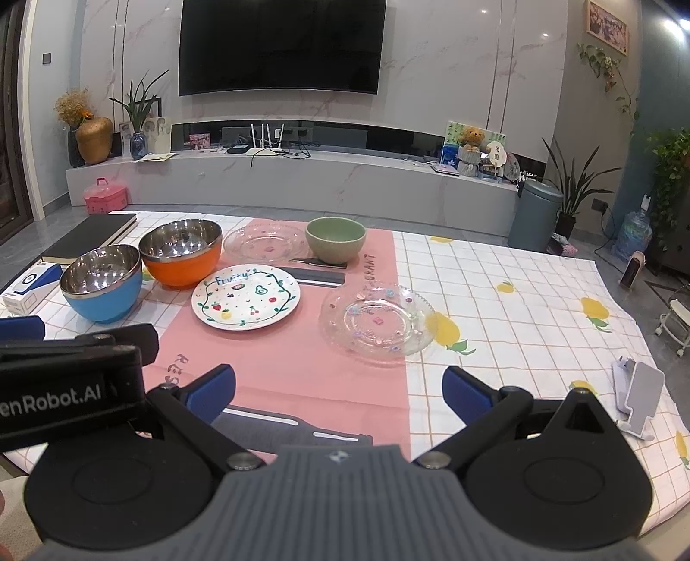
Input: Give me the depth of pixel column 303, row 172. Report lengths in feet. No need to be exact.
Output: 5 feet
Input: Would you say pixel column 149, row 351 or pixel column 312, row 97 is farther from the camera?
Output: pixel column 312, row 97
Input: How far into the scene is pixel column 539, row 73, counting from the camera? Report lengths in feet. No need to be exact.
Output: 4 feet
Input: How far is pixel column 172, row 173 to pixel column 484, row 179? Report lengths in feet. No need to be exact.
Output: 6 feet
